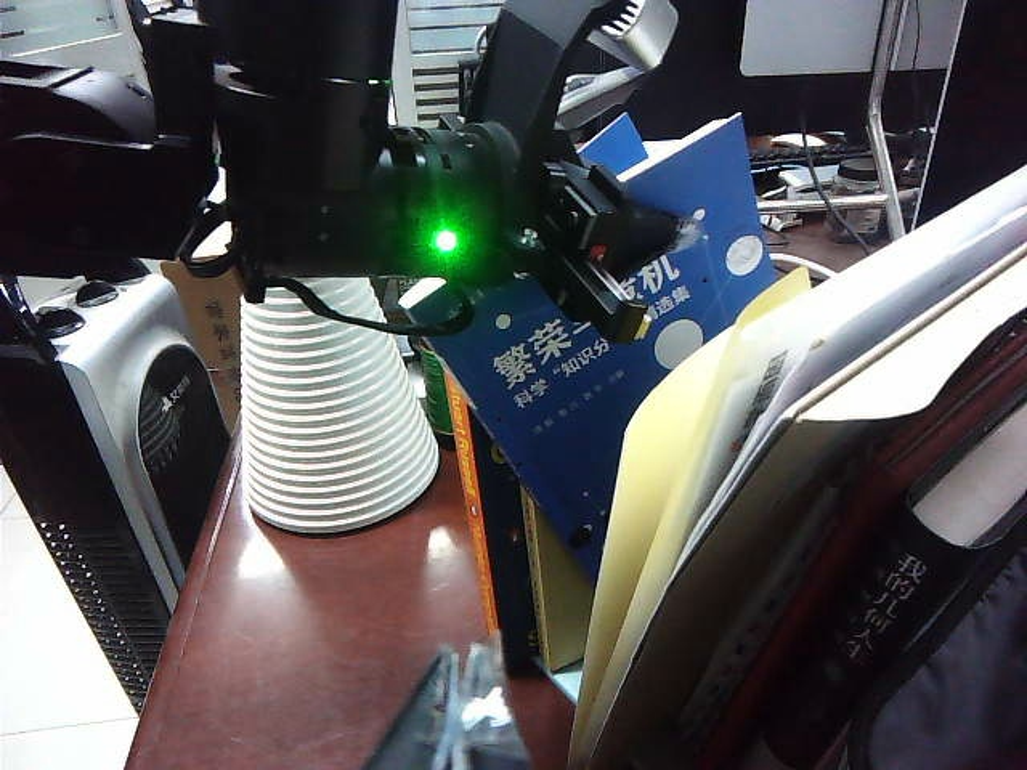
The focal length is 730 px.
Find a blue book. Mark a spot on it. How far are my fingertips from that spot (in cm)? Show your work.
Where the fingertips would meet: pixel (454, 666), depth ~ 9.6 cm
Blue book: pixel (554, 392), depth ~ 34.4 cm
Forward = object depth - fingertip depth = 34.4 - 9.6 = 24.8 cm
Right of the fingertips ~ 2.4 cm
Down from the fingertips ~ -3.3 cm
Straight-line distance = sqrt(forward**2 + right**2 + down**2) = sqrt(24.8**2 + 2.4**2 + (-3.3)**2) = 25.1 cm
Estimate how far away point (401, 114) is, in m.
2.691
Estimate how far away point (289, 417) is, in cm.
55.8
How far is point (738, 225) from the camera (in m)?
0.340
